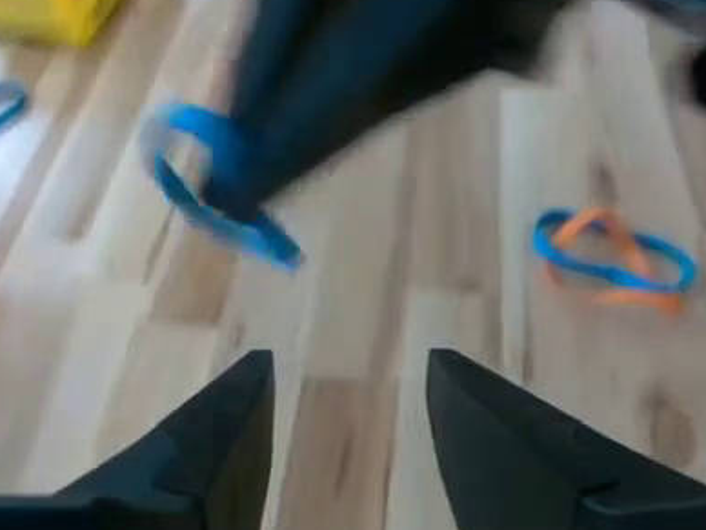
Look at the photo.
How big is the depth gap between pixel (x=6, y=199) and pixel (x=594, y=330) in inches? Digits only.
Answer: 2.6
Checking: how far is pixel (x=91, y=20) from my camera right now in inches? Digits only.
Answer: 16.1
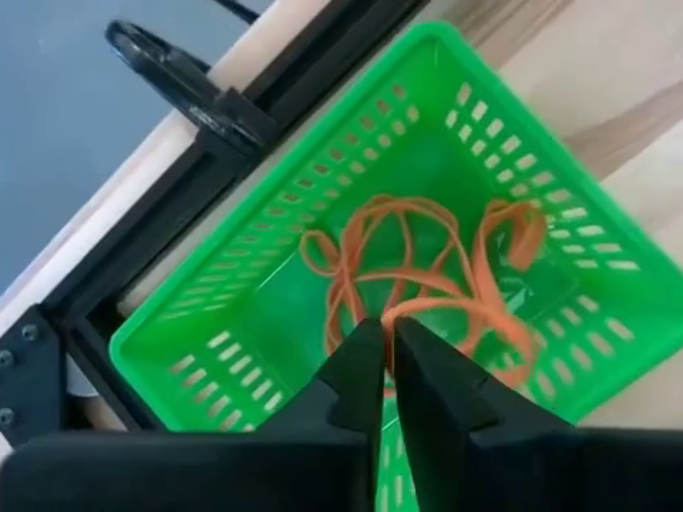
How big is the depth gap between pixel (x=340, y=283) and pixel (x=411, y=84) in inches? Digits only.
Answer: 1.7
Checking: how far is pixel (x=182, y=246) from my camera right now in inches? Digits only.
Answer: 7.8
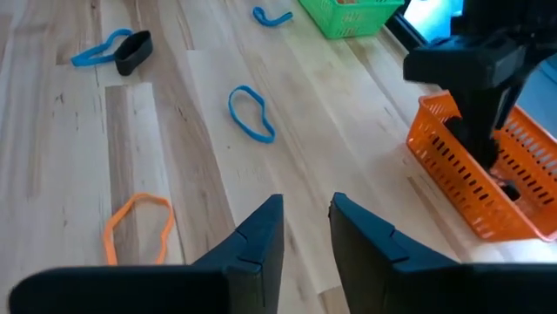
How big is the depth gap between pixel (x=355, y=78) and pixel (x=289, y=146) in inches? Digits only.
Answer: 3.2
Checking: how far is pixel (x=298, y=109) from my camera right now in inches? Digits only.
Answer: 12.4
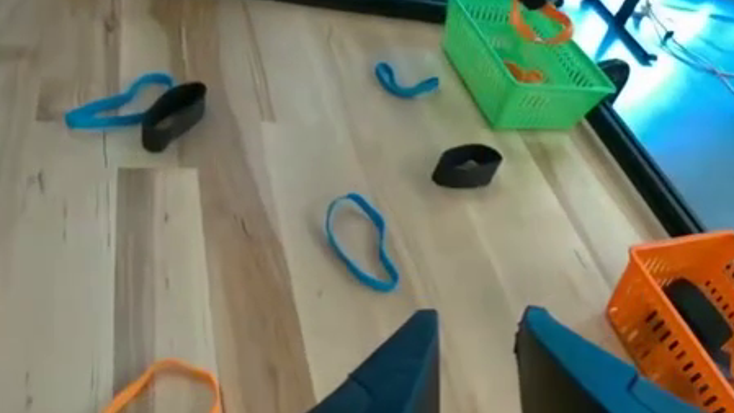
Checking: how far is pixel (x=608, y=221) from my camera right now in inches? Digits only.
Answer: 16.3
